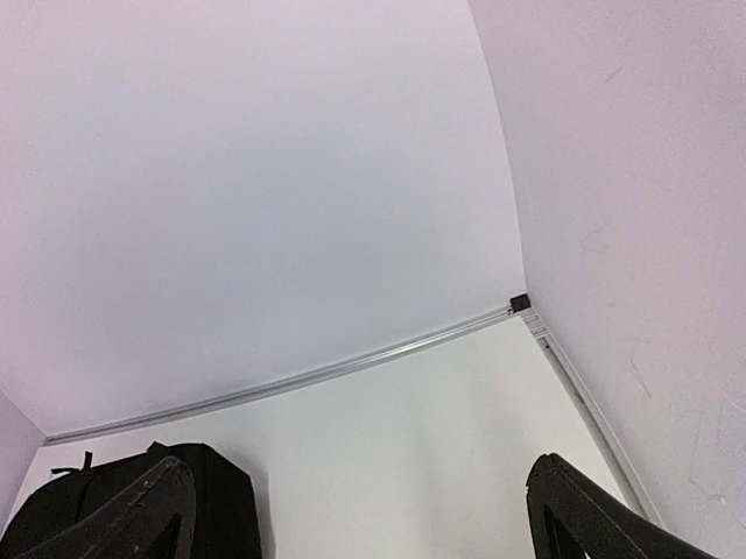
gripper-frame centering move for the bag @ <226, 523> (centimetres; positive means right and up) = (-15.4, -31.8)
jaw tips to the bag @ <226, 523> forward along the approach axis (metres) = 0.151
